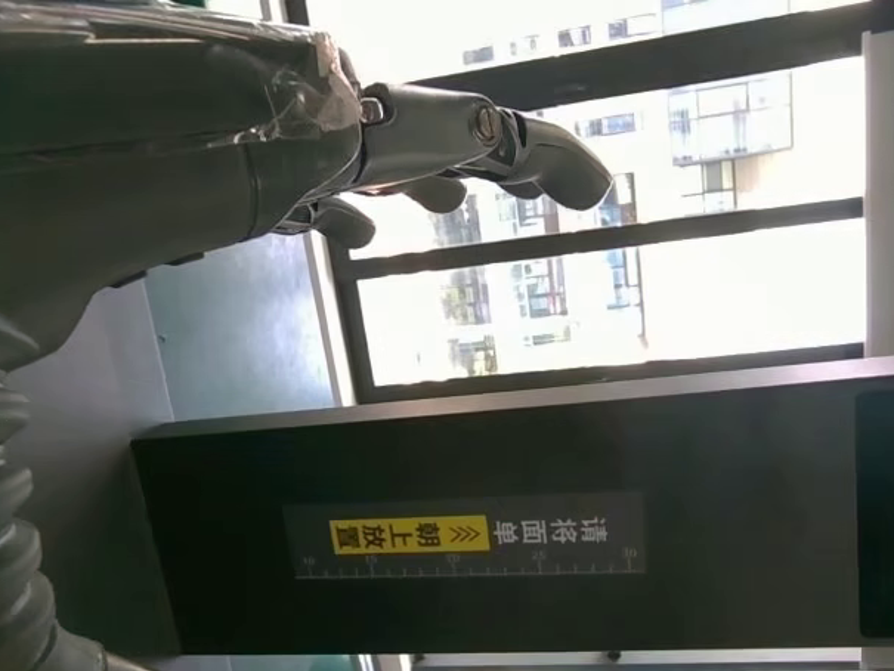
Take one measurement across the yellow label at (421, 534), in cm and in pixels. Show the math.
True size: about 9.3 cm
Opposite edges: (331, 537), (488, 533)
Size in the image = sqrt((488 - 331)^2 + (537 - 533)^2) = 157 px
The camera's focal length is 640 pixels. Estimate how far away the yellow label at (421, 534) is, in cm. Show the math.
Depth = focal length * true size / size in the image = 640 * 9.3 / 157 = 37.9 cm
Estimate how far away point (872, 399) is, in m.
0.316
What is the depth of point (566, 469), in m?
0.345
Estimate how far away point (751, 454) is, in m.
0.329
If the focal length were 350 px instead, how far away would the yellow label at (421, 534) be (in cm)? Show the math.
Depth = focal length * true size / size in the image = 350 * 9.3 / 157 = 20.7 cm
